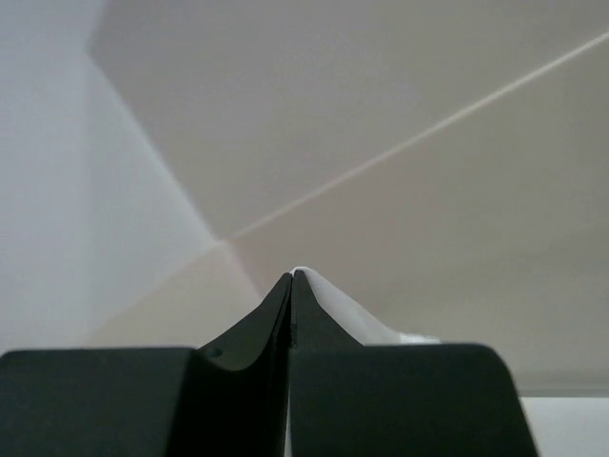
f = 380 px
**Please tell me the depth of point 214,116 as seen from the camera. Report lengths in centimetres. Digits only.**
74.9

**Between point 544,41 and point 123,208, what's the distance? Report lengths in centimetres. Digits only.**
78.4

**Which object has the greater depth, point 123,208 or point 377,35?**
point 123,208

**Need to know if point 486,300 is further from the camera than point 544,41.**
Yes

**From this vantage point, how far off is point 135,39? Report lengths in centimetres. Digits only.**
71.5

